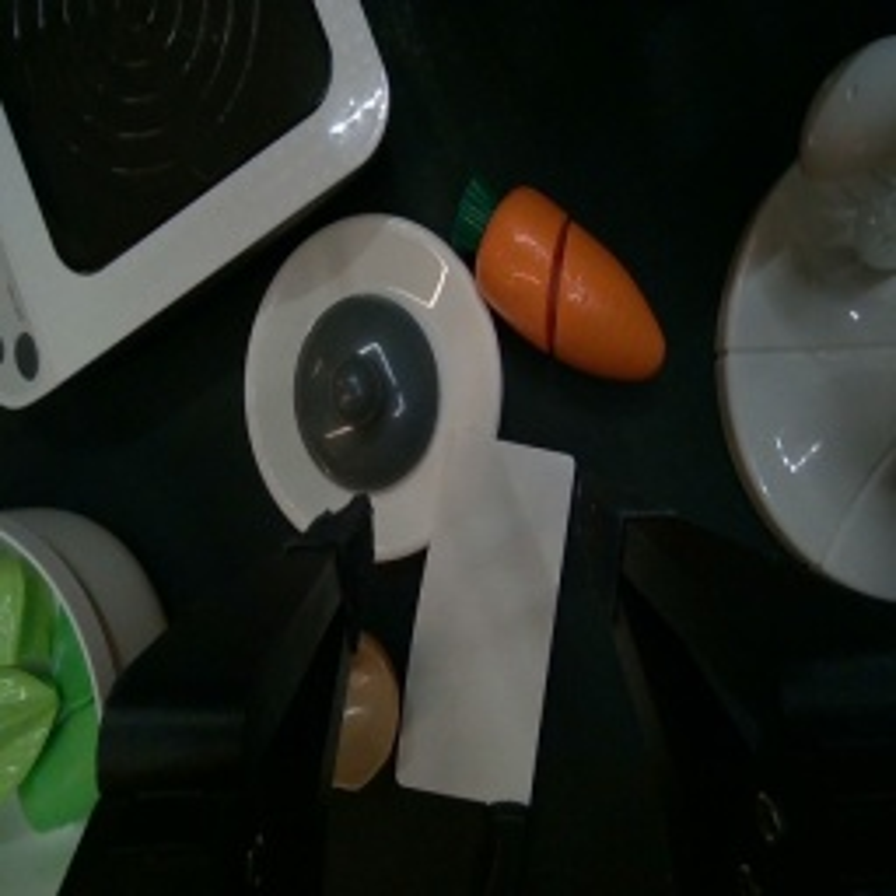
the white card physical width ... 0.052 m.
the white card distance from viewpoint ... 0.214 m.
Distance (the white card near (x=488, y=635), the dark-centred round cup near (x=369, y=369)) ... 0.089 m.
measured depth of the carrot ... 0.194 m.
